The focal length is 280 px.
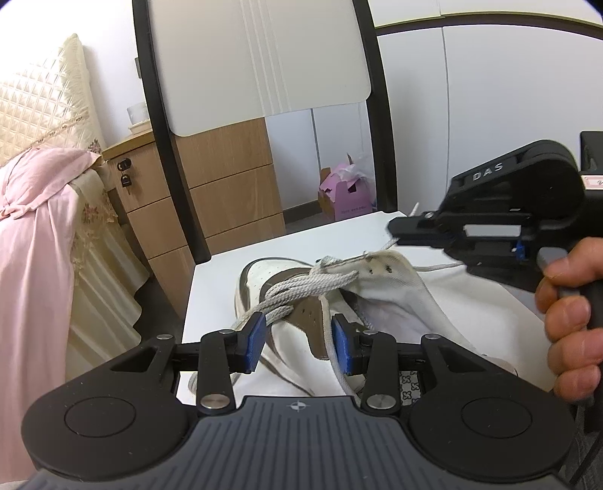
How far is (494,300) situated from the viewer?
25.5 centimetres

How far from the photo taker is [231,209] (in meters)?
0.736

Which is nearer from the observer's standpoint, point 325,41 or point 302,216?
point 325,41

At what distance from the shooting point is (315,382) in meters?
0.215

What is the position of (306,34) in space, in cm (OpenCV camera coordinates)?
(1.3, -31.1, 31.6)

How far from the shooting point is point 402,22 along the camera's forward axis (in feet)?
1.531

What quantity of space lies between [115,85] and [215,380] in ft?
3.804

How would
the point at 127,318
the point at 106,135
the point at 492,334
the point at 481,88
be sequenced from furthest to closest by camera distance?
the point at 106,135 → the point at 127,318 → the point at 481,88 → the point at 492,334

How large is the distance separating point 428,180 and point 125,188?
2.479 ft

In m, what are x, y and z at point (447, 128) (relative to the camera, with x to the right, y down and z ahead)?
(0.332, -0.275, 0.521)

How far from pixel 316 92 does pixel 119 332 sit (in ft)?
2.128

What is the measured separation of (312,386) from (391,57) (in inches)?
29.12

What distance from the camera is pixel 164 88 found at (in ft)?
1.015

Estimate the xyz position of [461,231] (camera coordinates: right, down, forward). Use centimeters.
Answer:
(11.4, -1.5, 17.4)

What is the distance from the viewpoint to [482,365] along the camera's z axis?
0.068 m

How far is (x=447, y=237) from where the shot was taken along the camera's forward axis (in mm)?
182

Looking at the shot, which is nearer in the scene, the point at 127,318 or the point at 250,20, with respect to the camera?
the point at 250,20

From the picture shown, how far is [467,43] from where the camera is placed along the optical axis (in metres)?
0.357

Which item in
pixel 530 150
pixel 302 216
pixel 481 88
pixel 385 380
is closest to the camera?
pixel 385 380

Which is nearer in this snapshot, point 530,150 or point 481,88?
point 530,150

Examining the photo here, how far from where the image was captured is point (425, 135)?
1.947 ft

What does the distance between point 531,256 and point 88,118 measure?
3.713 feet

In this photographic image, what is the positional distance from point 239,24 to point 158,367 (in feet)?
1.362
